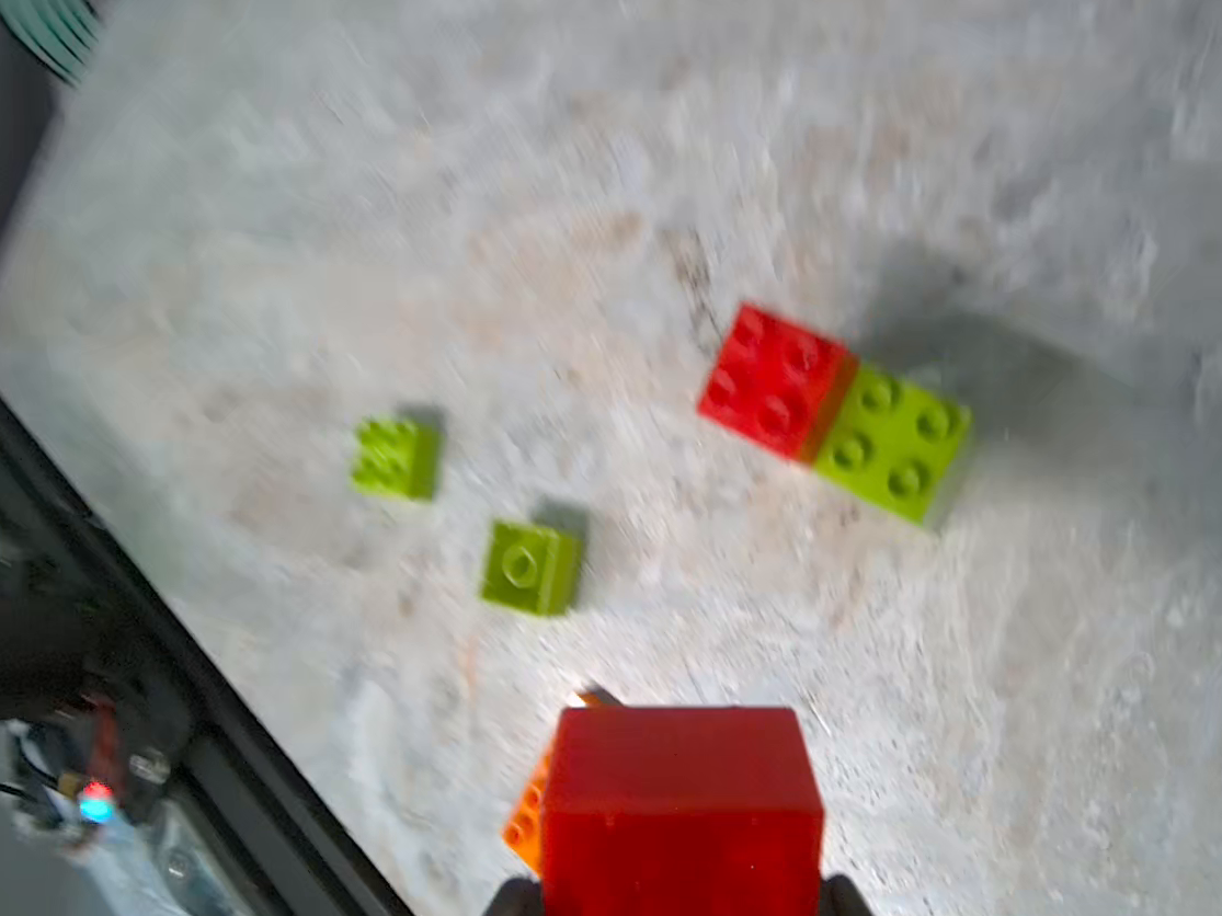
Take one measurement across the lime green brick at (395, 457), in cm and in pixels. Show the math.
True size ~ 3.2 cm
Opposite edges: (358, 452), (436, 463)
Apparent size = sqrt((436 - 358)**2 + (463 - 452)**2) = 79 px
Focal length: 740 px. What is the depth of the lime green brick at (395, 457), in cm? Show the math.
Distance = focal length * true size / apparent size = 740 * 3.2 / 79 = 30.0 cm
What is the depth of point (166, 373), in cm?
39.3
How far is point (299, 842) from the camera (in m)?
0.335
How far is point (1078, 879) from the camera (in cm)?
21.8
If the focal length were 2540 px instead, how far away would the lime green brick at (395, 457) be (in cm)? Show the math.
Distance = focal length * true size / apparent size = 2540 * 3.2 / 79 = 102.9 cm
